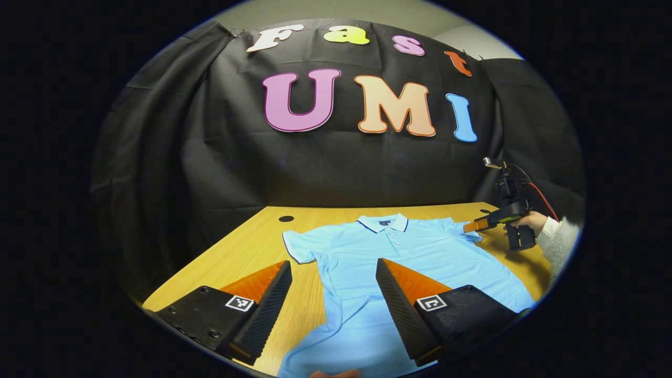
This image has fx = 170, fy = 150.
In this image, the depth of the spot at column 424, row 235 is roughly 0.387 metres.
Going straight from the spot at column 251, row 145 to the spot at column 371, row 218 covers 0.537 metres.
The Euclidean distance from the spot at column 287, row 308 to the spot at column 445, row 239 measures 0.387 metres.
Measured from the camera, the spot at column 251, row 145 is 0.565 metres away.
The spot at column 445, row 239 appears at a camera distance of 0.342 metres.
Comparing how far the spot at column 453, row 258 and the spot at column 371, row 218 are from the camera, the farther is the spot at column 371, row 218.
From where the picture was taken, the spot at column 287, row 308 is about 0.177 metres away.
